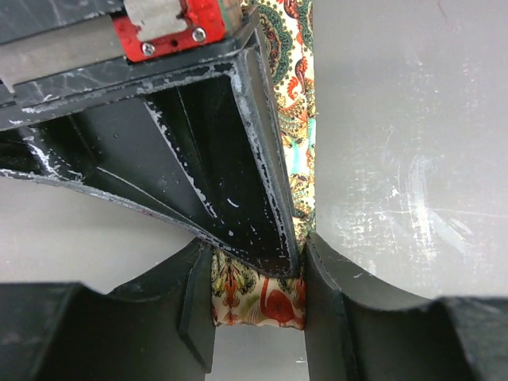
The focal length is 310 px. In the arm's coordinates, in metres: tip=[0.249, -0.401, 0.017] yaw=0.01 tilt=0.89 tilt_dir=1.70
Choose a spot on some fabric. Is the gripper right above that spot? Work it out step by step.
Fabric: pixel (248, 297)
Spot straight below the gripper: (260, 230)
Offset right in the image: about 0.000 m
Offset up in the image: about -0.022 m
Image right, in the arm's axes = (cos(yaw), sin(yaw)) = (cos(0.01), sin(0.01)) = (1.000, 0.010)
Image up, in the arm's axes = (-sin(yaw), cos(yaw)) = (-0.010, 1.000)
Move = offset right * image right + offset up * image up = 0.000 * (1.000, 0.010) + (-0.022) * (-0.010, 1.000) = (0.000, -0.022) m
Target = tip + move = (0.249, -0.401) + (0.000, -0.022) = (0.249, -0.423) m
Length of the move = sqrt(0.000^2 + (-0.022)^2) = 0.022 m
Lined up (within 0.02 m)? 0.022 >= 0.02, so no
